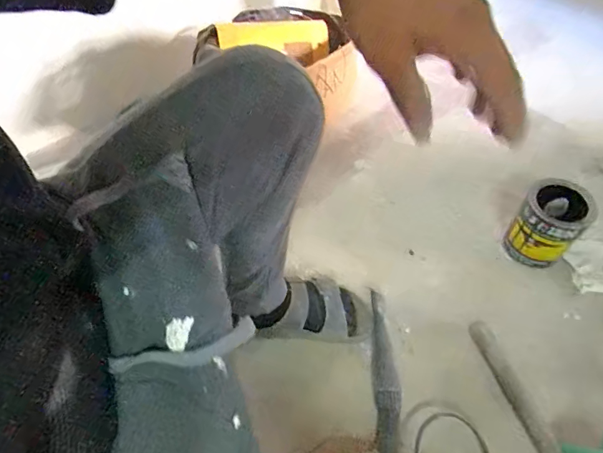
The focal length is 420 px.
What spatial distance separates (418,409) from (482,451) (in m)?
0.095

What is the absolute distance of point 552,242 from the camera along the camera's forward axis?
2.267 feet

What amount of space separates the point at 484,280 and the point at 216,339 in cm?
56.1

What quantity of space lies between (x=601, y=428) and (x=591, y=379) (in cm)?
7.5

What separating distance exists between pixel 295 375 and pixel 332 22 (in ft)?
2.421

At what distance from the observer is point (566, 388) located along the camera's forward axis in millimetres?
631

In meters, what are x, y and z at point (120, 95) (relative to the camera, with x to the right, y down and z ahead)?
(-0.409, -0.297, 0.925)

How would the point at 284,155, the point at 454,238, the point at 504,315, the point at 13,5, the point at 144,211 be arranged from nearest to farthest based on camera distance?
the point at 13,5, the point at 144,211, the point at 284,155, the point at 504,315, the point at 454,238

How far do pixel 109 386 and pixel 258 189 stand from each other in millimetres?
211

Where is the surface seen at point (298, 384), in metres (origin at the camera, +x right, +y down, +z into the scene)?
(-0.005, 0.242, 0.650)

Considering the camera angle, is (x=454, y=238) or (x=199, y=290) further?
(x=454, y=238)

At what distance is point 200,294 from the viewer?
0.358 metres

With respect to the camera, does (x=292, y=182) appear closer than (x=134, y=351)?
No

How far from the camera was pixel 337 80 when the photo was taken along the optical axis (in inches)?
34.69

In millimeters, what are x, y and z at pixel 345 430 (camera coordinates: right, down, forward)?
(64, 296, 617)

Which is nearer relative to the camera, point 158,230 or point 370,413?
point 158,230

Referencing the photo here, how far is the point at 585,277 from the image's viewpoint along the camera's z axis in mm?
736

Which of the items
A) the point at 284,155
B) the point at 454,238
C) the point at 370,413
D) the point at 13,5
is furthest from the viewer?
the point at 454,238

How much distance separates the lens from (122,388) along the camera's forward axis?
13.56 inches

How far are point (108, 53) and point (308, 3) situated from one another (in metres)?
0.451

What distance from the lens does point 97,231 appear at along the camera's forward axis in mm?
348

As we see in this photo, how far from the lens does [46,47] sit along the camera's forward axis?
2.810 ft

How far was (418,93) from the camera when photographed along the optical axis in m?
0.249
